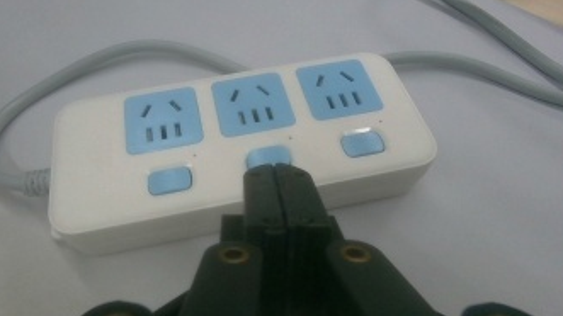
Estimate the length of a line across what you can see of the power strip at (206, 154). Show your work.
Real size ≈ 16.3 cm
Edge pixels: (52, 184), (419, 115)
Size in the image = sqrt((419 - 52)^2 + (184 - 115)^2) = 373 px
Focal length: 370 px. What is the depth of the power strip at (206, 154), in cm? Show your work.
Distance = focal length * real size / size in the image = 370 * 16.3 / 373 = 16.2 cm
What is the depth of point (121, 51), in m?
0.224
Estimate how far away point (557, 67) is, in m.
0.210
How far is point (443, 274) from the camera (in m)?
0.159
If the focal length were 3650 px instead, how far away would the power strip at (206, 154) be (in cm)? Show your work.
Distance = focal length * real size / size in the image = 3650 * 16.3 / 373 = 159.5 cm
